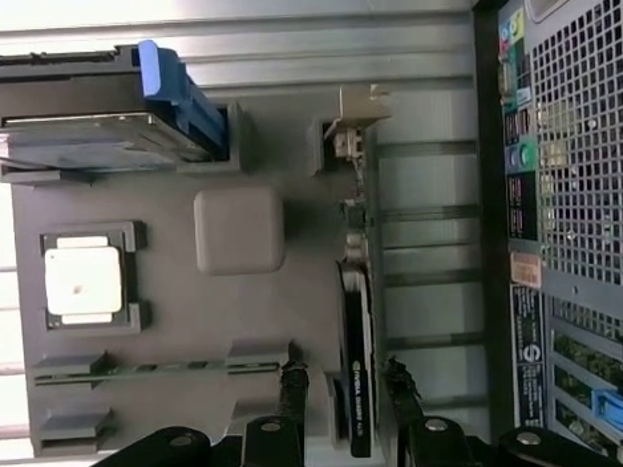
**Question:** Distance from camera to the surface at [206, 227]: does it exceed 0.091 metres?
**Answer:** yes

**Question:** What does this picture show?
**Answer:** A gripper positioned around an upright card in a grey holder of computer parts, with a computer case at the right.

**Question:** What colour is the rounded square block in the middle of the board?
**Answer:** Grey

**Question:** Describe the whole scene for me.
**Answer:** A grey holder board with computer parts slotted into it sits on a ridged metallic surface, including a processor, a green memory stick, a drive with a blue end piece and an upright card. To the right is part of a computer case with a perforated metal panel and a column of ports. Dark gripper fingers reach in from the bottom, on either side of the upright card.

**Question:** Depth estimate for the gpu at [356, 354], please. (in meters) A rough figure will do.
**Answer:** 0.24 metres

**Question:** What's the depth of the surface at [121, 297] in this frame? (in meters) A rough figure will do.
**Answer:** 0.30 metres

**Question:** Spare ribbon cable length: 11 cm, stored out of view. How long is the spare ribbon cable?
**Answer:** 11 cm

